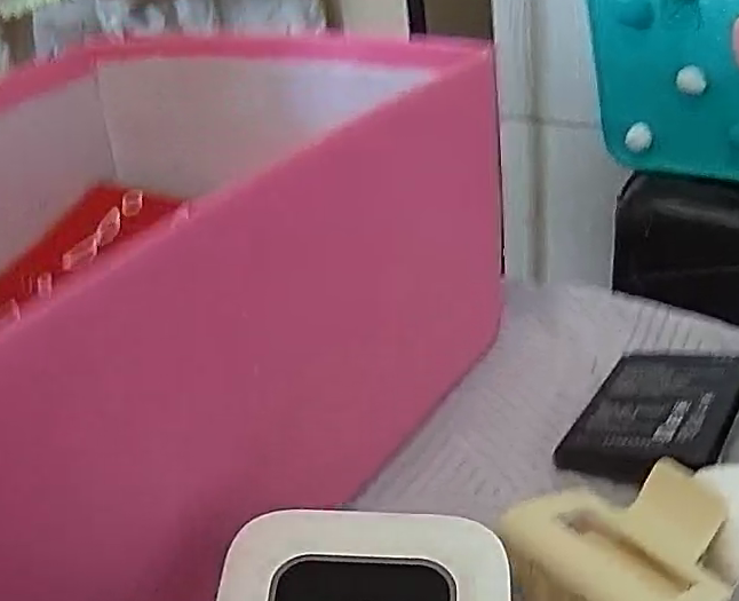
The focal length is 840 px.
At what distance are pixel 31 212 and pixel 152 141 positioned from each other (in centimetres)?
6.3

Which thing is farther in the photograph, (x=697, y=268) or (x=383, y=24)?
(x=383, y=24)

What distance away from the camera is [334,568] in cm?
14.2

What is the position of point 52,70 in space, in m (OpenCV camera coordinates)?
(-0.138, -0.107, 0.353)

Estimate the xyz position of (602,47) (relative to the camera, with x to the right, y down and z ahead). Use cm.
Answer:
(21.9, -24.8, 77.0)

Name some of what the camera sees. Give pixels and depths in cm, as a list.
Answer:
- pink box (87,481): 15.8 cm
- black battery (659,412): 25.7 cm

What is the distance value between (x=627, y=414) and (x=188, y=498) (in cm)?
14.5

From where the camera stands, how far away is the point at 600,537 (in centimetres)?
19.8

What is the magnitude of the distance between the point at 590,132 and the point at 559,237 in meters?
0.159

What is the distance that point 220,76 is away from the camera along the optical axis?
1.123 feet

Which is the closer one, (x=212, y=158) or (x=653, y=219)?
(x=212, y=158)

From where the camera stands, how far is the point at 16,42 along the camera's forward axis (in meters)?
0.967

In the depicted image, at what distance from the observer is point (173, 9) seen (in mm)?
1291

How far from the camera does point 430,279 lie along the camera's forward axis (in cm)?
26.3

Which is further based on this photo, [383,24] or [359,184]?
[383,24]

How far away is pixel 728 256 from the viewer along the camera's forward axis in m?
0.757

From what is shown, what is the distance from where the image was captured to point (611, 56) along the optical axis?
0.772 m

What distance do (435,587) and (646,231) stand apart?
70.8cm
